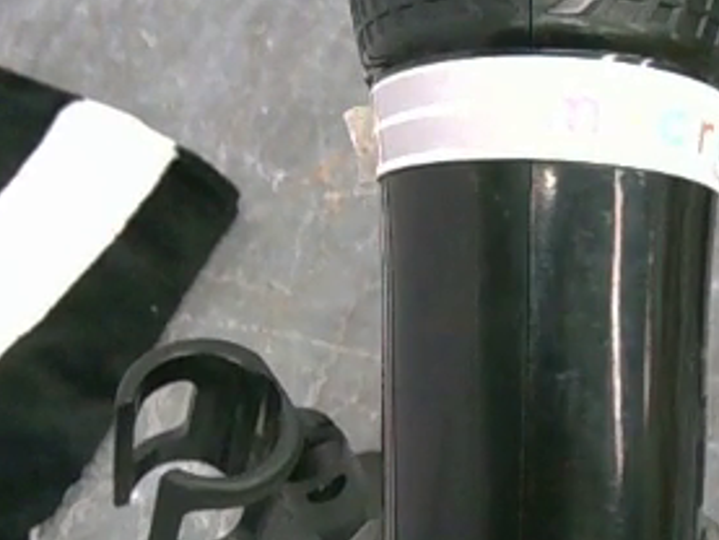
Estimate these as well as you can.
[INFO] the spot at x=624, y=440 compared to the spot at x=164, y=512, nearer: spot at x=624, y=440
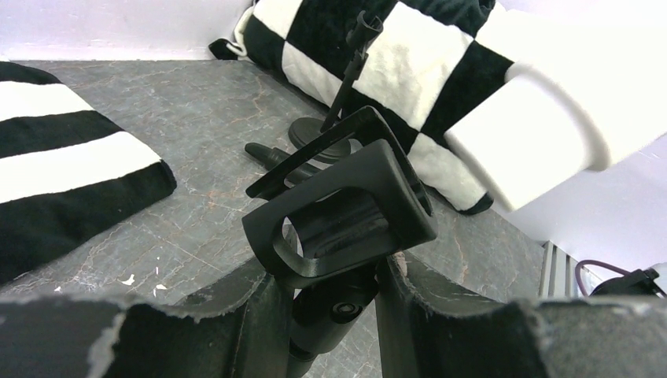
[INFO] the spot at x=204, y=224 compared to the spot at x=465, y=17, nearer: spot at x=204, y=224
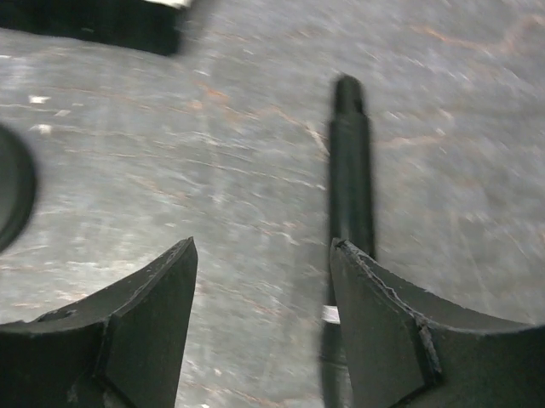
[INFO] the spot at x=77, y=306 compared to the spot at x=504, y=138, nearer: spot at x=77, y=306
